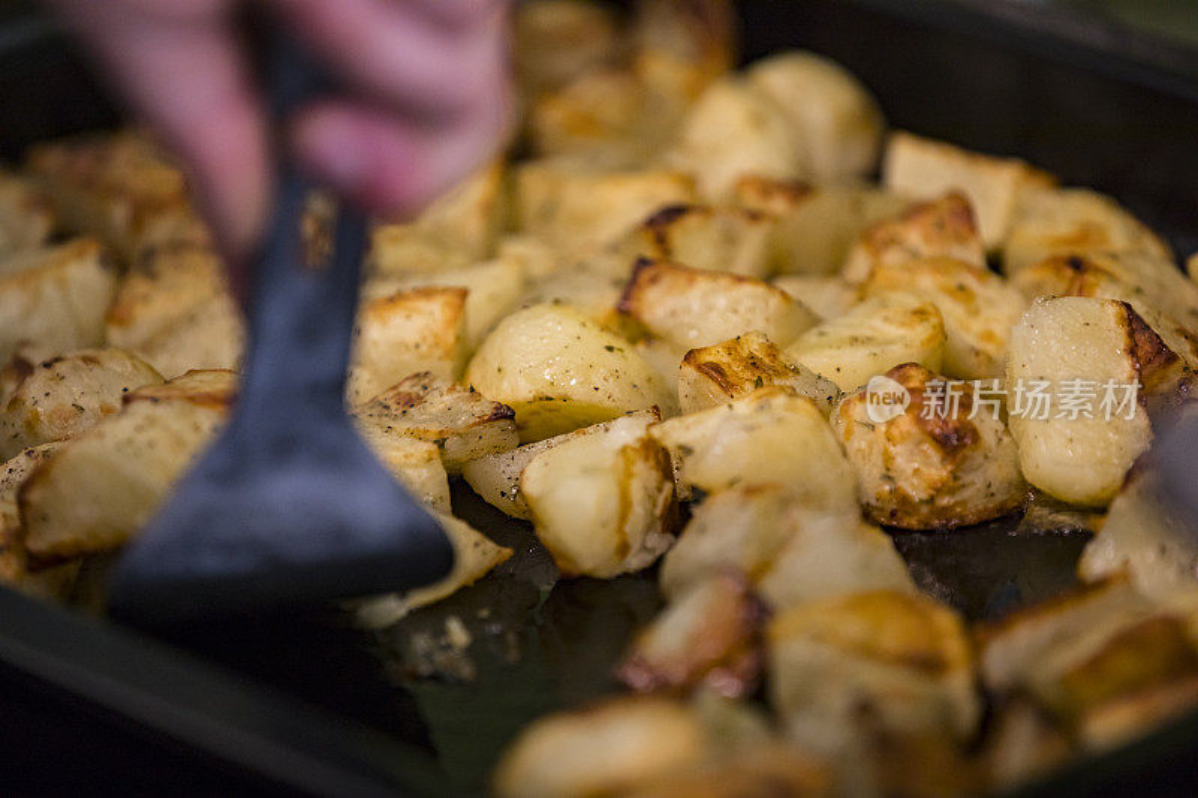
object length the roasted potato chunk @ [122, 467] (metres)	0.07
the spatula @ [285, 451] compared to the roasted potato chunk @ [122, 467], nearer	spatula
